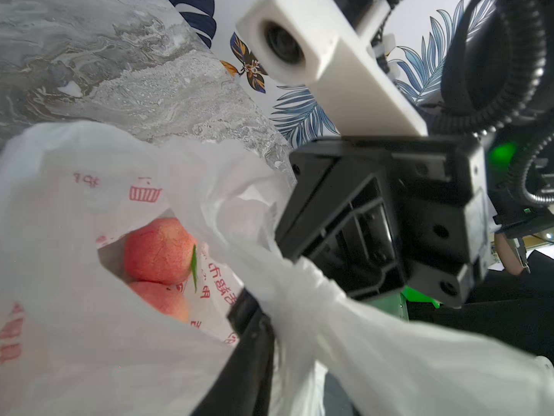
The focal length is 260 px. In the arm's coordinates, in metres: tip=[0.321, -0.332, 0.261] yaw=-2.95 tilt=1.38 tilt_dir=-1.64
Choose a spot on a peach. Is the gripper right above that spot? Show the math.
Peach: pixel (157, 258)
Going straight down, the gripper lands at: (61, 386)
Gap right in the image ≈ 0.006 m
Gap up in the image ≈ 0.085 m
Image right, in the arm's axes = (cos(yaw), sin(yaw)) = (cos(-2.95), sin(-2.95)) = (-0.982, -0.190)
Image up, in the arm's axes = (-sin(yaw), cos(yaw)) = (0.190, -0.982)
Move = gap right × image right + gap up × image up = 0.006 × (-0.982, -0.190) + 0.085 × (0.190, -0.982) = (0.010, -0.085) m
Target = tip + move = (0.321, -0.332) + (0.010, -0.085) = (0.331, -0.417) m
Distance to move = √(0.010² + (-0.085)²) = 0.086 m
Lined up (within 0.02 m)? 0.086 ≥ 0.02, so no
